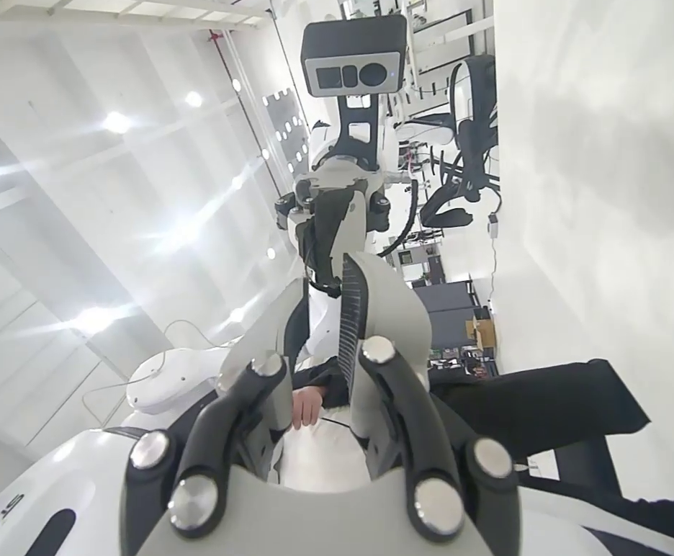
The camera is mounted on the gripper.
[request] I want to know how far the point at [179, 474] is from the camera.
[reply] 6.1 centimeters
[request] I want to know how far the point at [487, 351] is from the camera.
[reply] 470.7 centimeters
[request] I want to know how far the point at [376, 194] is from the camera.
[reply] 23.9 centimeters
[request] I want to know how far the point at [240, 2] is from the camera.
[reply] 576.2 centimeters
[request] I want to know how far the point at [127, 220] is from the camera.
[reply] 430.1 centimeters
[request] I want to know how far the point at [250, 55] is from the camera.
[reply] 628.4 centimeters
